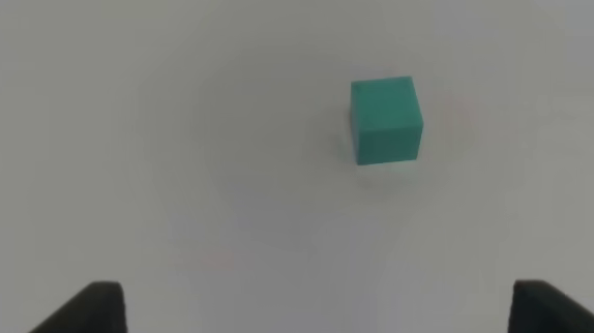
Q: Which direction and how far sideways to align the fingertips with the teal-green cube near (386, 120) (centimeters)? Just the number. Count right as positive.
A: 4.7
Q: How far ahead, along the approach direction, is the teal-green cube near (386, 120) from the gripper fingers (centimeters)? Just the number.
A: 25.6
